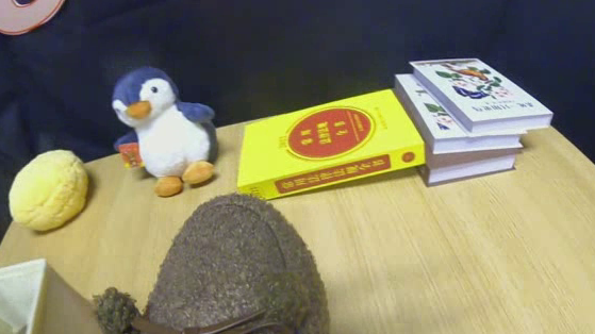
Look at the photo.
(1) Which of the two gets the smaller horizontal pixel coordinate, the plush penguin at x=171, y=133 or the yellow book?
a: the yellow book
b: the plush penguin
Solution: b
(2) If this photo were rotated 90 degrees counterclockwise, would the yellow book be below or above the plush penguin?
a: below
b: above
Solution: b
